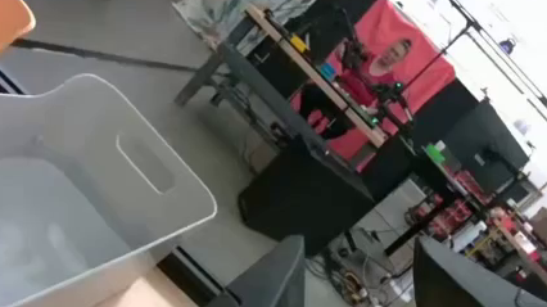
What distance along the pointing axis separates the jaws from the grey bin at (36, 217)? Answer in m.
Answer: 0.146 metres.
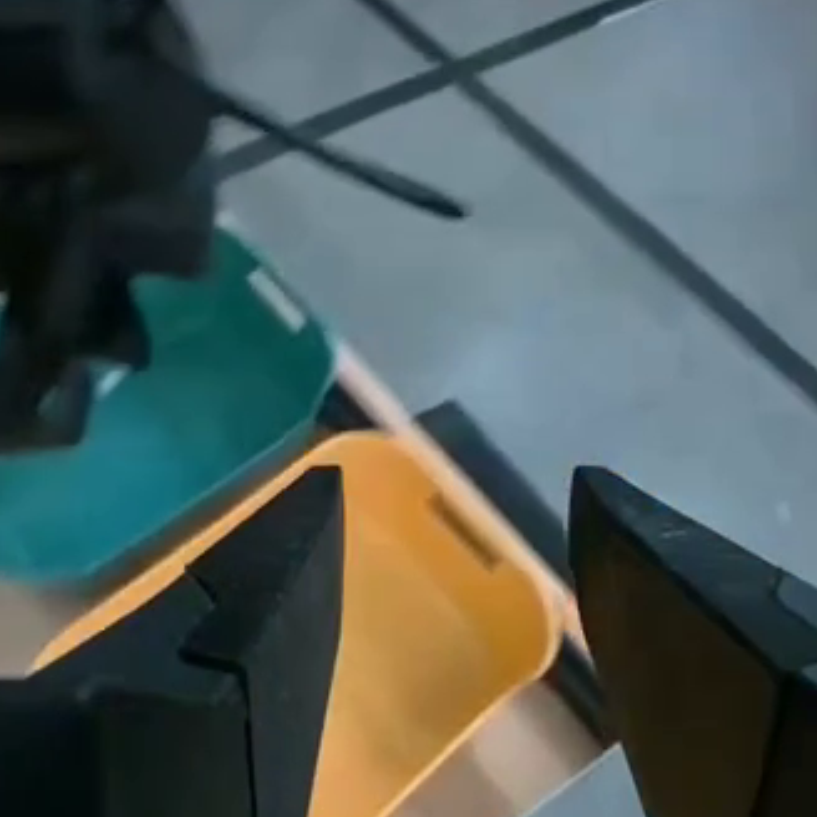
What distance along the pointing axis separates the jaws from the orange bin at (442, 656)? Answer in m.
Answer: 0.240 metres.
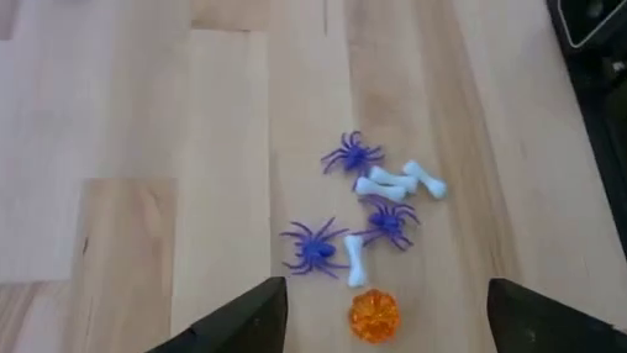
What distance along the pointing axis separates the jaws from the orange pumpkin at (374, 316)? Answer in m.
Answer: 0.055 metres.
